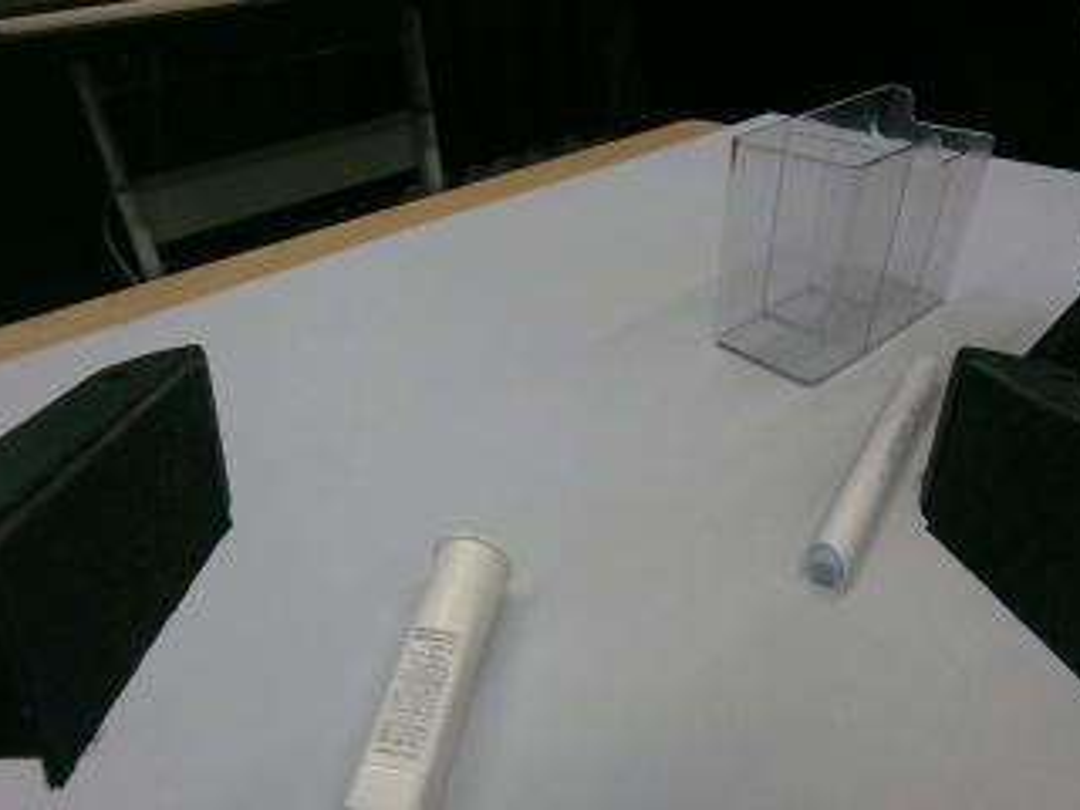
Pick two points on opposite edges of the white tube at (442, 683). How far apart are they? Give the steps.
Real span ≈ 2.1 cm
Edge pixels: (397, 667), (467, 692)
Span in pixels = √((467 − 397)² + (692 − 667)²) = 74 px
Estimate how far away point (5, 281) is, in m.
1.656
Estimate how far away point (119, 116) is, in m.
1.797
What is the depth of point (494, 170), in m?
2.690
